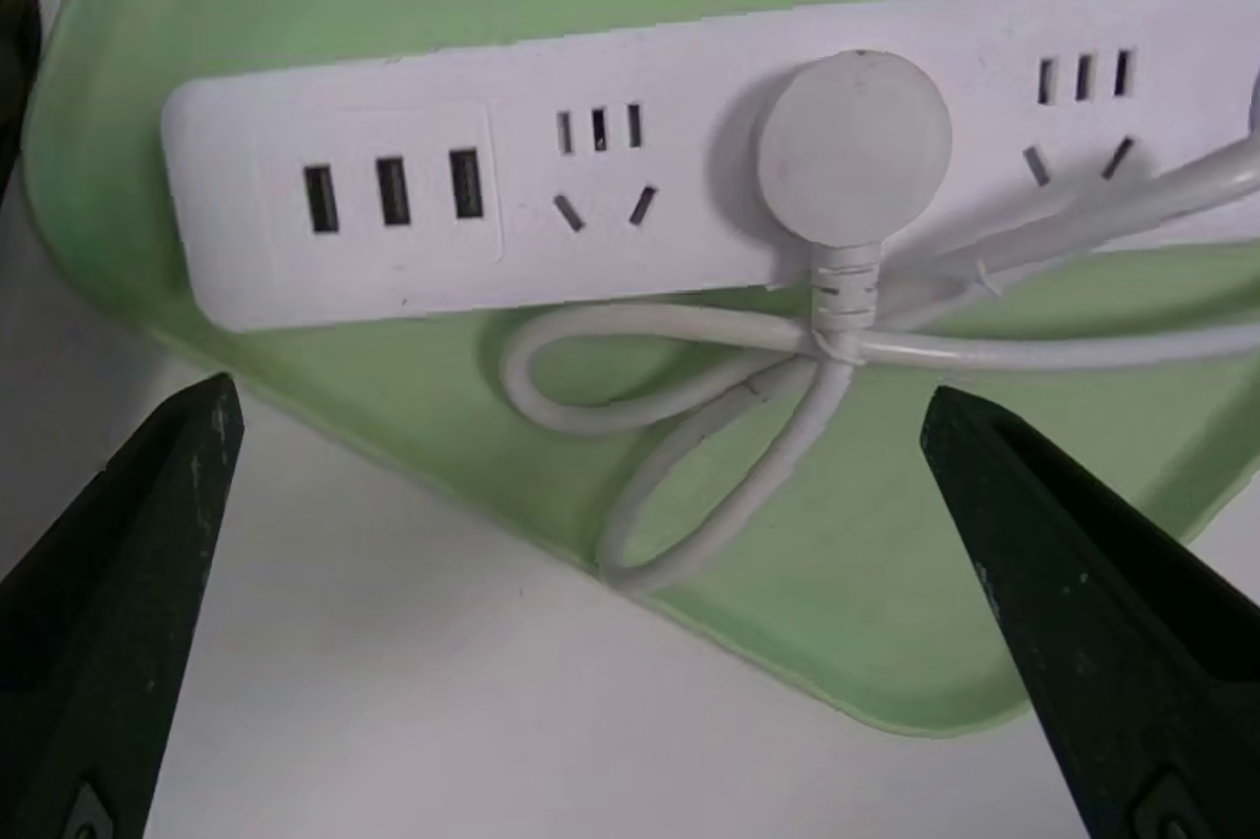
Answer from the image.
Picture this frame reflected across its vertical center line. On which side of the round white plug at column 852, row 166, right or left, does the white power strip land? right
In a vertically flipped version of this photo, is the round white plug on the right or left? right
